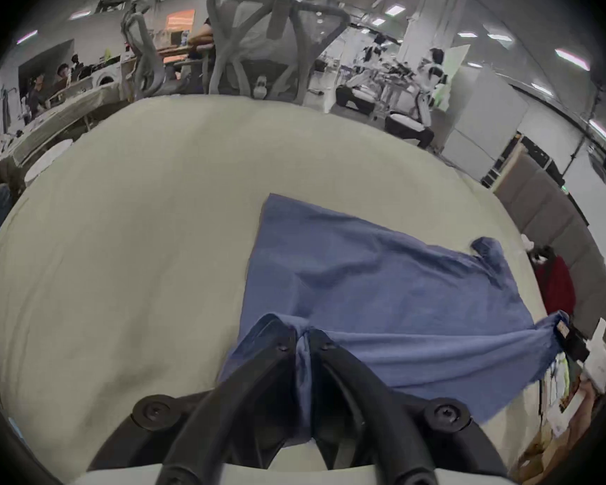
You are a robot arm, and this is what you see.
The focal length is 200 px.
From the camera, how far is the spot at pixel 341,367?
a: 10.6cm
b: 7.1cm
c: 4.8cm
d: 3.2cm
b: 7.1cm
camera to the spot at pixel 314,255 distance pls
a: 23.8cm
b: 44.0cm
a: 23.8cm
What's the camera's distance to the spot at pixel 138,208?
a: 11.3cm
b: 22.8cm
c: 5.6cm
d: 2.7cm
b: 22.8cm
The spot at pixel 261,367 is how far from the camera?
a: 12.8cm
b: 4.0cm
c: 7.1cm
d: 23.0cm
c: 7.1cm
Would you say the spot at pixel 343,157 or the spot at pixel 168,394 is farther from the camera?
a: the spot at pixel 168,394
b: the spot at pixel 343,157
b: the spot at pixel 343,157
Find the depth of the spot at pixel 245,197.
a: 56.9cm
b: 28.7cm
b: 28.7cm
